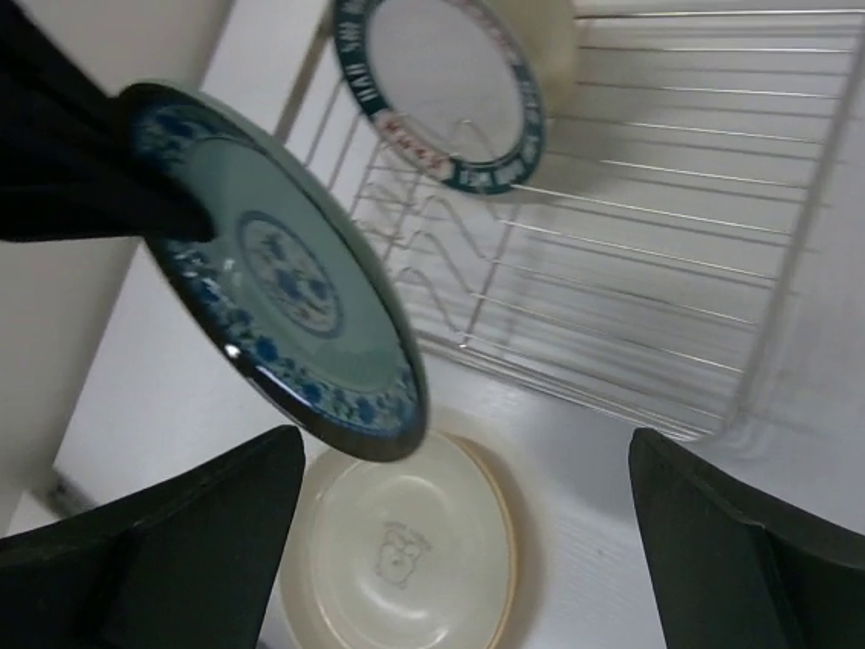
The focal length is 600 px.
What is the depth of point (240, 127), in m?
0.15
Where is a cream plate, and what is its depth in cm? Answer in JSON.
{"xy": [398, 568], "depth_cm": 45.0}
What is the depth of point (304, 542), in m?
0.48
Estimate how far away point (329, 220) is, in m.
0.15
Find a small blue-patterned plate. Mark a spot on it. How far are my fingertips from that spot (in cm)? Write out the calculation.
Where the fingertips would meet: pixel (463, 439), depth ≈ 14.9 cm
Small blue-patterned plate: pixel (288, 290), depth ≈ 23.0 cm
Ahead = object depth − fingertip depth = 23.0 − 14.9 = 8.1 cm
Right of the fingertips ≈ -7.1 cm
Down from the fingertips ≈ -4.6 cm
Straight-line distance = √(ahead² + right² + down²) = √(8.1² + (-7.1)² + (-4.6)²) = 11.7 cm
